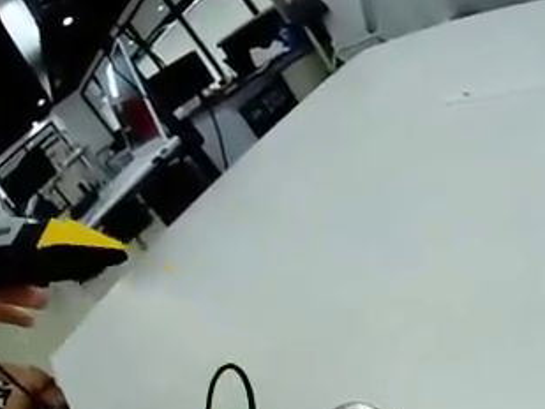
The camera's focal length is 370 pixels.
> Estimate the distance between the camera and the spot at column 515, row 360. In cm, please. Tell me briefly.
About 15.8 centimeters from the camera.
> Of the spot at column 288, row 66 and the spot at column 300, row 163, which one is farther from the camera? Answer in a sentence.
The spot at column 288, row 66 lies farther out.
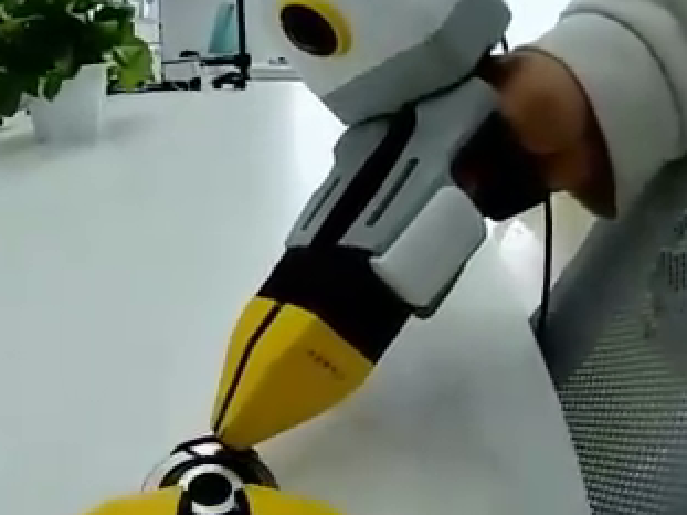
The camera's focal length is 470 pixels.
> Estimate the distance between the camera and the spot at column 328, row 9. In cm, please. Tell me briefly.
About 13.6 centimeters from the camera.
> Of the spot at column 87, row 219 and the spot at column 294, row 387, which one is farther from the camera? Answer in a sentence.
The spot at column 87, row 219 lies farther out.
